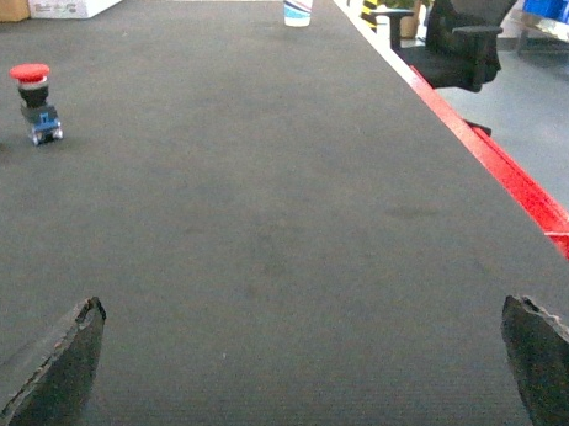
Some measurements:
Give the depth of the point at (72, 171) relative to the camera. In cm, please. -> 47.3 centimetres
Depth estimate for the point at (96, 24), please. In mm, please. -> 1078 millimetres
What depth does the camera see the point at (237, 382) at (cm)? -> 27.9 centimetres
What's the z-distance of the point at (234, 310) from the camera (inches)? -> 12.7 inches
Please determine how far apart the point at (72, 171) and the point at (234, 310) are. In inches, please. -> 10.0 inches
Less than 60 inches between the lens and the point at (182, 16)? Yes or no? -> Yes
